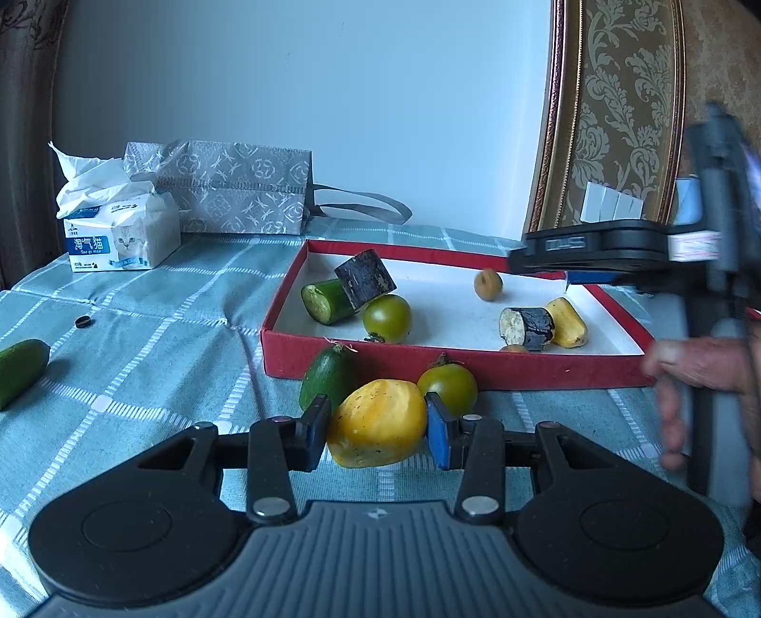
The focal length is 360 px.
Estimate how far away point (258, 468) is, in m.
0.073
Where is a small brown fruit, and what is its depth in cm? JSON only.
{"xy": [487, 284], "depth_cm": 34.6}
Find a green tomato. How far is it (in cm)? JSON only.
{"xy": [386, 316], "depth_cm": 24.5}
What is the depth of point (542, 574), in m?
0.041
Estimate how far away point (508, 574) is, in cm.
4.2
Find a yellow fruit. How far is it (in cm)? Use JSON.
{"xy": [379, 423], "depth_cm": 12.5}
